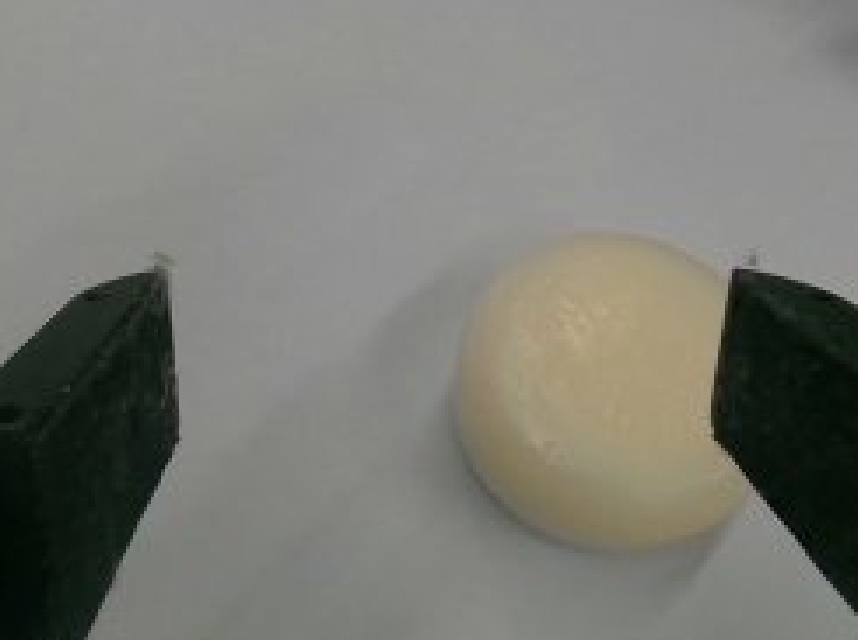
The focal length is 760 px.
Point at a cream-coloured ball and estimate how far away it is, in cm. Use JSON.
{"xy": [583, 382], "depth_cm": 15.0}
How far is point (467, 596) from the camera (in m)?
0.159
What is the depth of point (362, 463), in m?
0.174
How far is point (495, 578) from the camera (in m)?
0.161
